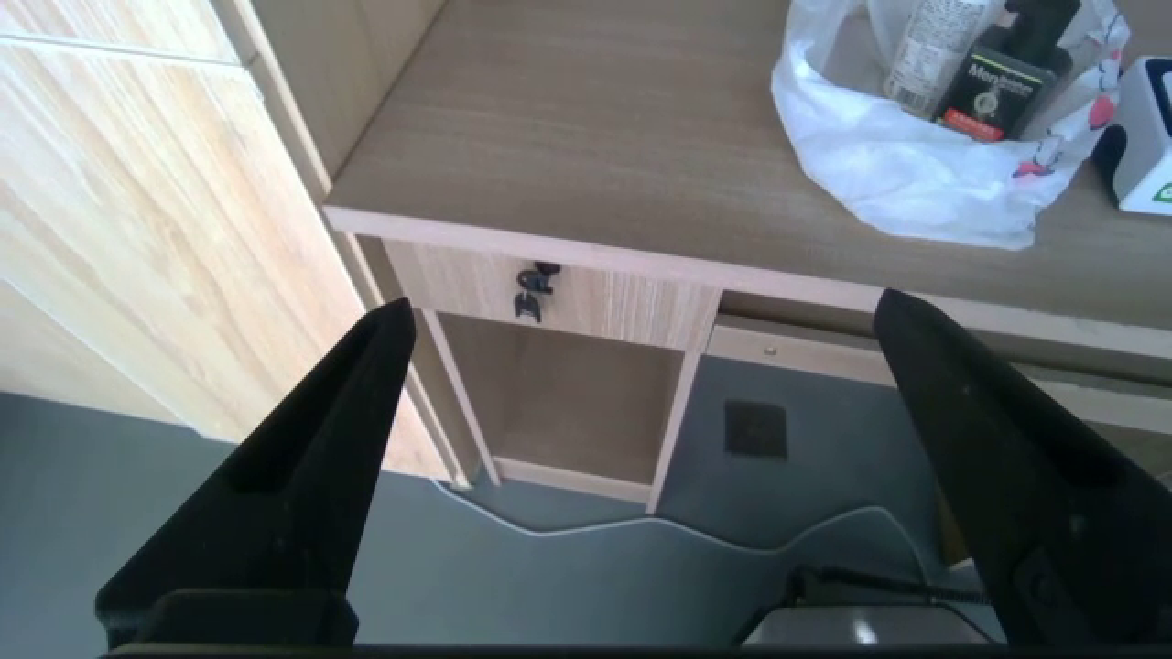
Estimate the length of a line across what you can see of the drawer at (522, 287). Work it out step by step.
Physical size: about 28.8 cm
Opposite edges: (394, 267), (712, 319)
Apparent size = sqrt((712 - 394)^2 + (319 - 267)^2) = 322 px
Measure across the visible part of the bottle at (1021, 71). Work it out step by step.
Physical size: about 6.1 cm
Opposite edges: (979, 38), (1048, 92)
Apparent size = sqrt((1048 - 979)^2 + (92 - 38)^2) = 88 px
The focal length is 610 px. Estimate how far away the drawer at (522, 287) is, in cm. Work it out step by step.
Distance from the camera = focal length * physical size / apparent size = 610 * 28.8 / 322 = 54.6 cm
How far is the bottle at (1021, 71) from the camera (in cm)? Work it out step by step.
Distance from the camera = focal length * physical size / apparent size = 610 * 6.1 / 88 = 42.3 cm
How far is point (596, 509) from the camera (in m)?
1.072
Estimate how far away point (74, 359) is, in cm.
87.4
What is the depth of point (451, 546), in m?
1.033
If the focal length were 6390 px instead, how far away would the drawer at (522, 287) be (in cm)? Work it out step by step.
Distance from the camera = focal length * physical size / apparent size = 6390 * 28.8 / 322 = 571.5 cm
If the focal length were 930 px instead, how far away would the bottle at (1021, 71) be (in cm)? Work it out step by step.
Distance from the camera = focal length * physical size / apparent size = 930 * 6.1 / 88 = 64.5 cm
